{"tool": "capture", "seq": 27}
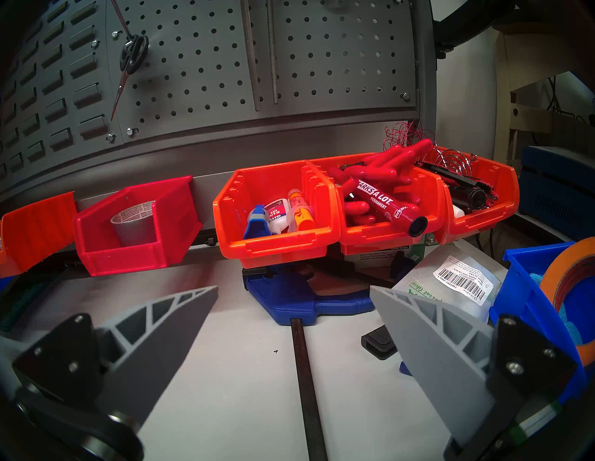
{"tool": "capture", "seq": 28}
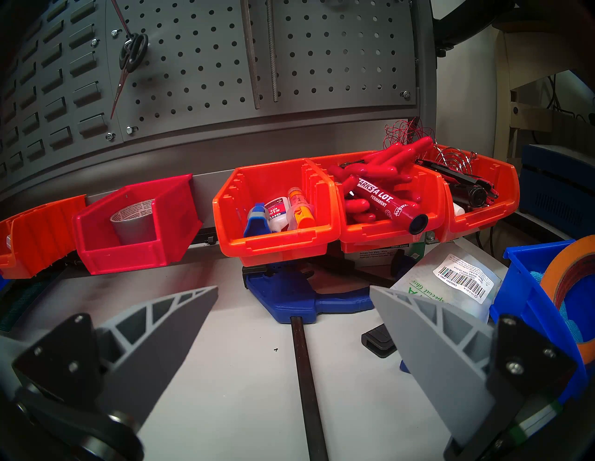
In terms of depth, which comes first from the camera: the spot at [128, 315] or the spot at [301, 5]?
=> The spot at [128, 315].
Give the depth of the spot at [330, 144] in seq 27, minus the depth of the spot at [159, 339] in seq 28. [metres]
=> 0.391 metres.
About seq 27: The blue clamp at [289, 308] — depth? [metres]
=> 0.248 metres.
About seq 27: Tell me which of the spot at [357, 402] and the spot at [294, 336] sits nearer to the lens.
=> The spot at [357, 402].
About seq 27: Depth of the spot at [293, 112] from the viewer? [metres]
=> 0.319 metres.
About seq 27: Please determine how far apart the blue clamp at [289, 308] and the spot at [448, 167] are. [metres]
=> 0.275 metres.
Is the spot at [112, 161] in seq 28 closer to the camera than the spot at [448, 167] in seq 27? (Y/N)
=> N.
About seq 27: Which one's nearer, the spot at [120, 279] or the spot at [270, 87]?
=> The spot at [270, 87].
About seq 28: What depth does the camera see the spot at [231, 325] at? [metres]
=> 0.261 metres.
